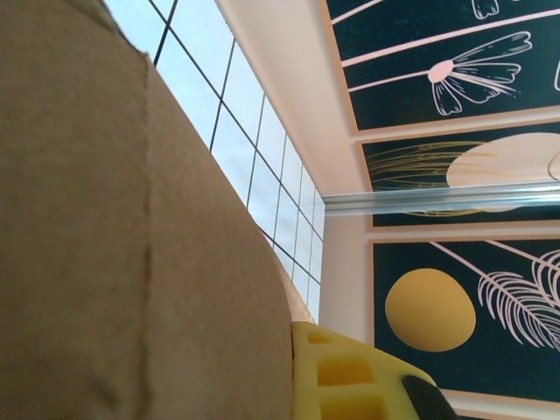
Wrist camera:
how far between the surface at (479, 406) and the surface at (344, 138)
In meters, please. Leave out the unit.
0.571
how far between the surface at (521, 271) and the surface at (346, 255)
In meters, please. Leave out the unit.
0.365
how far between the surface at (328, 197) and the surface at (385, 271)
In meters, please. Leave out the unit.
0.232
